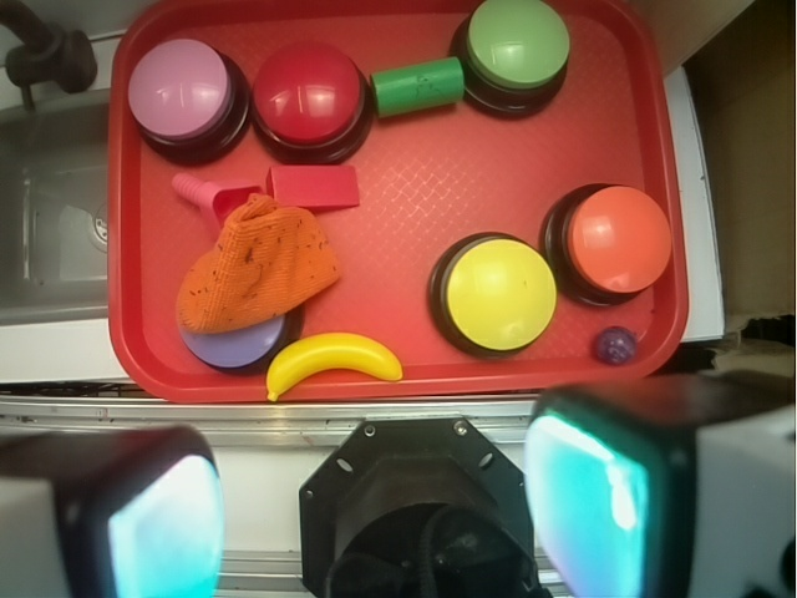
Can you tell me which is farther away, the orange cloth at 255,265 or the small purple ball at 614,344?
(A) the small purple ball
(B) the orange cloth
A
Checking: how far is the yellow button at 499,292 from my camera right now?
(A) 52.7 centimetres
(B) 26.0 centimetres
B
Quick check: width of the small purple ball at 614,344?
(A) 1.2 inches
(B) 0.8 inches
A
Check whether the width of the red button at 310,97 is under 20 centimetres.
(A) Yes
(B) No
A
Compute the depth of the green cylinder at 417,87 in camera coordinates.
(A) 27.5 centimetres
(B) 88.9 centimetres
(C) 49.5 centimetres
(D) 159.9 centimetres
A
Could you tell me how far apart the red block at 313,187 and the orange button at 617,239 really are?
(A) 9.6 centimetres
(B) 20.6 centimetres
B
